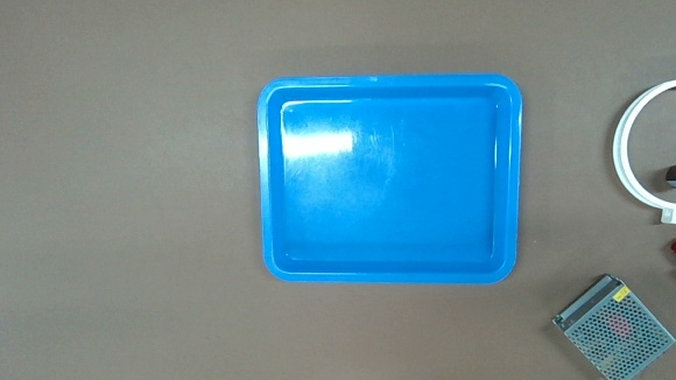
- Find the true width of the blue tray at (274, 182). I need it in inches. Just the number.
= 13.2
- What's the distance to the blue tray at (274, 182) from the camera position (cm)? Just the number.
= 60.2
